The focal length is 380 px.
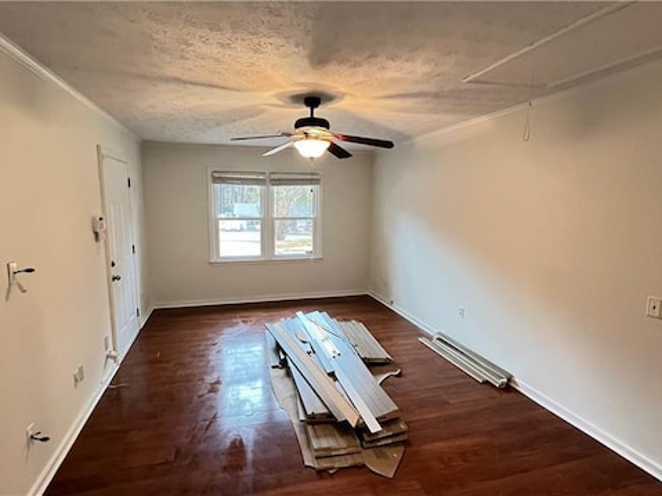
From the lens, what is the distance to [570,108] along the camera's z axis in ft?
9.05

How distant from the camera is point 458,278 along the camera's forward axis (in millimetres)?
4113

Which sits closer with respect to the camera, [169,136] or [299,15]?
[299,15]

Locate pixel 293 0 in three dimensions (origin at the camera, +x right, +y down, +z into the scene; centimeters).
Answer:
(-14, -94, 145)

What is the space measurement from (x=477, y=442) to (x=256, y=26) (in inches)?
109

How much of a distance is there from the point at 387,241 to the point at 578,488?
12.6 ft

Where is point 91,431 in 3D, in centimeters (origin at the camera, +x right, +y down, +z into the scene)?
(-166, 127, 258)

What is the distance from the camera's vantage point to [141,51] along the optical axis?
1.92m

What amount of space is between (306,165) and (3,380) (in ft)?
15.0

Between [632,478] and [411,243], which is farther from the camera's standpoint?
[411,243]

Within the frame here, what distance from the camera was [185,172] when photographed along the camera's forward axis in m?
5.23

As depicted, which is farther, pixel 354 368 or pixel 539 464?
pixel 354 368

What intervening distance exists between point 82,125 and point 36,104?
0.71m

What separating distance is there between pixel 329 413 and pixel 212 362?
154cm

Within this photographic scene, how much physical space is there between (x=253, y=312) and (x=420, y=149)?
10.1ft

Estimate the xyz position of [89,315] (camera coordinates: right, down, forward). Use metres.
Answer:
(-1.87, 0.52, 2.87)

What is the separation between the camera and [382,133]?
4395mm

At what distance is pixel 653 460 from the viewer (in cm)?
233

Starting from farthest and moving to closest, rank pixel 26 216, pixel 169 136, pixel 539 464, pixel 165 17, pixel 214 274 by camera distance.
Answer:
pixel 214 274 > pixel 169 136 > pixel 539 464 > pixel 26 216 > pixel 165 17

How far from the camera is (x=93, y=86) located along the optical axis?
8.24 feet

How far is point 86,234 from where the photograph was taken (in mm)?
2834

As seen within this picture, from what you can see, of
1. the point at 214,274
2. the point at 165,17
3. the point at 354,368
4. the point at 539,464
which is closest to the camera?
the point at 165,17

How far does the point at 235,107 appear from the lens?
3080 mm
